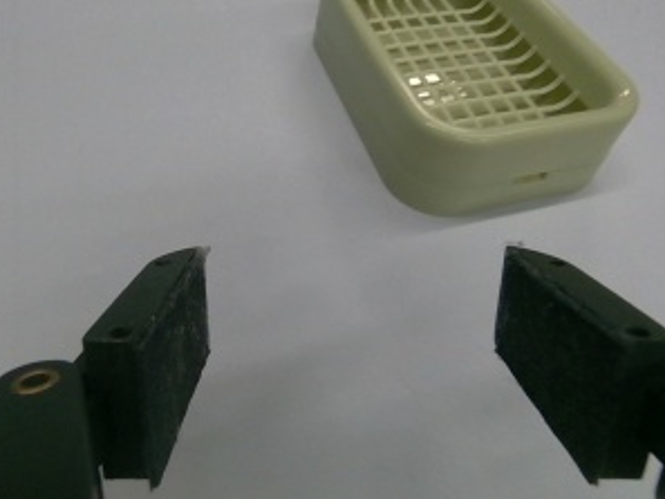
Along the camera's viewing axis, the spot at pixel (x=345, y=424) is 4.9 inches out.
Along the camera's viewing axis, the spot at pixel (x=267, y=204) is 6.5 inches out.
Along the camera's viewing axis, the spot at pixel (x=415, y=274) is 6.1 inches out.
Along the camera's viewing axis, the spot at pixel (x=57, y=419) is 2.2 inches out.
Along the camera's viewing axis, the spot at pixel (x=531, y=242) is 6.6 inches out.
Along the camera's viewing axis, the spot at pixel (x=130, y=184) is 6.4 inches out.
